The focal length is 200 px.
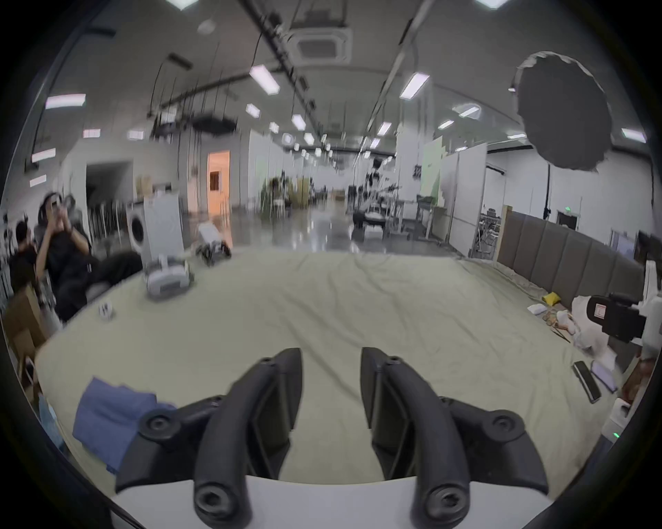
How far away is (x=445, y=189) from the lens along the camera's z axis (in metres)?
3.337

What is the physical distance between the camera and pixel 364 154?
6.349 m

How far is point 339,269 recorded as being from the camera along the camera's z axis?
0.813 metres

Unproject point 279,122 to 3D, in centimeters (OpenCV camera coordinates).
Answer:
(-199.1, -544.7, 602.8)

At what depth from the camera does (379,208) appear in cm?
431.4

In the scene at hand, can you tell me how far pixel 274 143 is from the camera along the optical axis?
635.0 cm

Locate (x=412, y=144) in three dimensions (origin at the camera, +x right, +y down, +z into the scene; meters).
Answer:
(2.459, -3.661, 4.859)

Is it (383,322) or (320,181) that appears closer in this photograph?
(383,322)

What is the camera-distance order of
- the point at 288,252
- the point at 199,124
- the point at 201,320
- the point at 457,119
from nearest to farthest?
the point at 201,320, the point at 288,252, the point at 199,124, the point at 457,119

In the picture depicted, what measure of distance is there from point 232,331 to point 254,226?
4.209m

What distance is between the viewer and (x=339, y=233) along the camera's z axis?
12.476ft

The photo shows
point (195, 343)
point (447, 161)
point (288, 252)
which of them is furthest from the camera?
point (447, 161)

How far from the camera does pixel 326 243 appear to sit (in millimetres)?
3155

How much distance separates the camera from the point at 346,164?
21.399 ft

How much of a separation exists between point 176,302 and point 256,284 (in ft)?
0.935

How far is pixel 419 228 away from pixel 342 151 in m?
4.079

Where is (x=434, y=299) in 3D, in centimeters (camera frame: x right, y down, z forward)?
(35.5, 11.8, 61.2)

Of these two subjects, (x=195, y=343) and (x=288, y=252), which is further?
(x=288, y=252)

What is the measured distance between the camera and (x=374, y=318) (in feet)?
1.661

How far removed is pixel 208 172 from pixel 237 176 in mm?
1245

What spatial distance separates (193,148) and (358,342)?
827.3cm

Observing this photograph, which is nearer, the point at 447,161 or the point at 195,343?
the point at 195,343

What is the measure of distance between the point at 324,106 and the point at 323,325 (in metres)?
8.147
